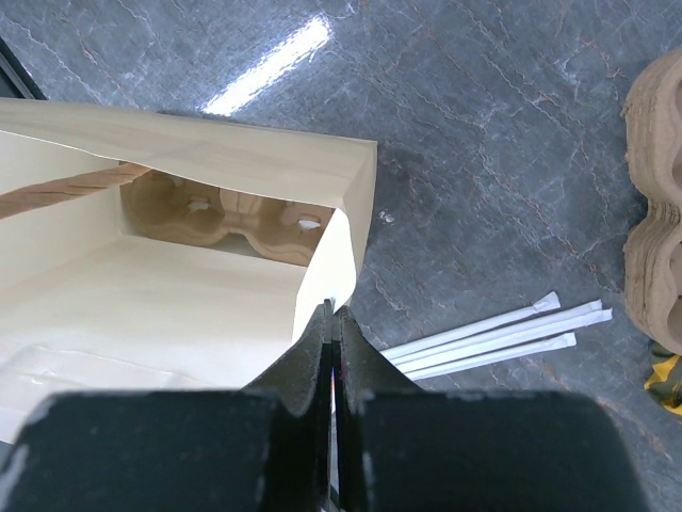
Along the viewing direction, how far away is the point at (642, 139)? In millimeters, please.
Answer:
From where the picture was taken, the point at (642, 139) is about 278 mm away.
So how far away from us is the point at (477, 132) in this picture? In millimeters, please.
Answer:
The distance from the camera to the point at (477, 132) is 352 mm.
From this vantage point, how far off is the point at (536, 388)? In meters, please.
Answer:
The range from the camera to the point at (536, 388) is 0.413 m.
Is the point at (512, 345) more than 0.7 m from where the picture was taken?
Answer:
no
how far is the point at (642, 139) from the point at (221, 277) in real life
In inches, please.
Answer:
The real-world distance between the point at (221, 277) and the point at (642, 139) is approximately 13.0 in.
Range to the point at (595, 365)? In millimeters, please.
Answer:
Measured from the camera, the point at (595, 365) is 397 mm away.
